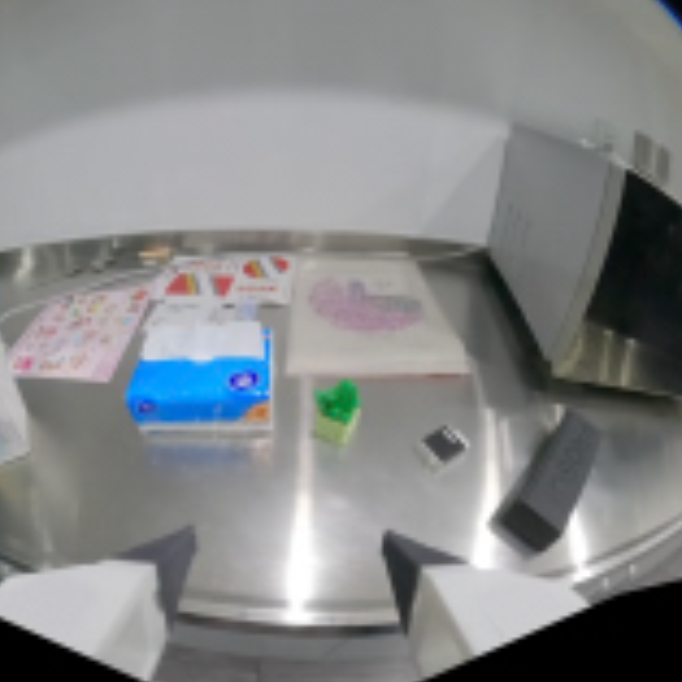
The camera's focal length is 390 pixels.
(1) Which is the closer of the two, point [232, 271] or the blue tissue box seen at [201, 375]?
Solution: The nearer one is the blue tissue box seen at [201, 375].
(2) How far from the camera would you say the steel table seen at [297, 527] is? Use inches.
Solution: Close to 10.9 inches.
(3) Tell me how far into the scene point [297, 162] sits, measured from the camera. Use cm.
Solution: It's roughly 59.4 centimetres from the lens.
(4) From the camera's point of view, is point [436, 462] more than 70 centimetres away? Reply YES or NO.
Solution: NO
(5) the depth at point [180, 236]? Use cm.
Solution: Maybe 64.0 centimetres.
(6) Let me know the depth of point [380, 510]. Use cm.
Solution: That's 29.7 centimetres.
